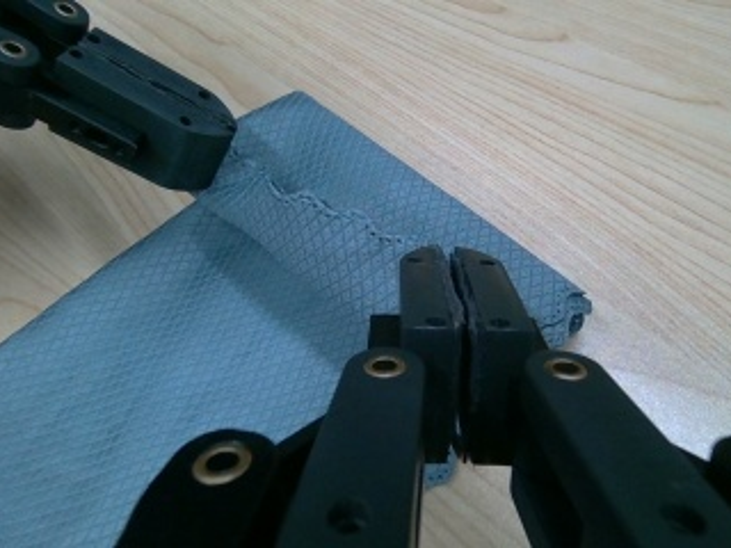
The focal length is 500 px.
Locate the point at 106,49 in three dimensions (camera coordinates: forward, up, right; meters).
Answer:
(0.126, 0.055, -0.063)

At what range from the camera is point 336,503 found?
4.9 cm

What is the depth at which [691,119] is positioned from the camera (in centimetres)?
16.7

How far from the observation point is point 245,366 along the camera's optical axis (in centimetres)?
13.4

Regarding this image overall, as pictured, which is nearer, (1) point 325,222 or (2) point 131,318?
(1) point 325,222

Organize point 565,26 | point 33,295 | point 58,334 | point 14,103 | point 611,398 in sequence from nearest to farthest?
point 611,398 < point 14,103 < point 58,334 < point 33,295 < point 565,26

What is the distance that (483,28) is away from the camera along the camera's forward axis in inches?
8.31

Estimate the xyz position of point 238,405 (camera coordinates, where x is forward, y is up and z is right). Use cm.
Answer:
(12.7, -3.3, -3.2)

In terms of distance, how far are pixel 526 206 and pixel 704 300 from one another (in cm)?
5.8

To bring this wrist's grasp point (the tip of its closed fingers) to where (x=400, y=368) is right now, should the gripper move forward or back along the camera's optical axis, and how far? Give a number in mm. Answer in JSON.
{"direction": "back", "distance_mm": 42}

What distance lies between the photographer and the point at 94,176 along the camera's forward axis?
198 millimetres

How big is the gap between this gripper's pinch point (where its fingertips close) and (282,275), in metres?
0.055

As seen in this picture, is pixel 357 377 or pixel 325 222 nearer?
pixel 357 377

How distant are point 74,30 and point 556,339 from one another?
0.142m

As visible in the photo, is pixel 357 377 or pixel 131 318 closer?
pixel 357 377

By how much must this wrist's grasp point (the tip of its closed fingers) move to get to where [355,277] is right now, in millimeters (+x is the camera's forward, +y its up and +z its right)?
(3, 8, -20)

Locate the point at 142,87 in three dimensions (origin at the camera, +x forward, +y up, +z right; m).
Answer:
(0.124, 0.045, -0.054)

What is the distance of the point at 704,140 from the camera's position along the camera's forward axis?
0.162 m

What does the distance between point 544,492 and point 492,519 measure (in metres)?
0.055

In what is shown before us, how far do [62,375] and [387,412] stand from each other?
11.6 cm

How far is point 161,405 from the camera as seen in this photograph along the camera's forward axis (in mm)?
129

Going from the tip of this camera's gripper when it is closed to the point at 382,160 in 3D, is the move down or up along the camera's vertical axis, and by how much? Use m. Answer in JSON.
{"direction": "up", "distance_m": 0.044}

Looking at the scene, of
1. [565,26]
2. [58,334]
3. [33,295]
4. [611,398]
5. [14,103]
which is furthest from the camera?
[565,26]

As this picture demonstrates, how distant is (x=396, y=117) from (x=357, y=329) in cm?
9.7

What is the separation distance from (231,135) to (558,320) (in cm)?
9.6

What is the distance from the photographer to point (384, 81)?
0.202m

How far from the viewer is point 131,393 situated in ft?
0.435
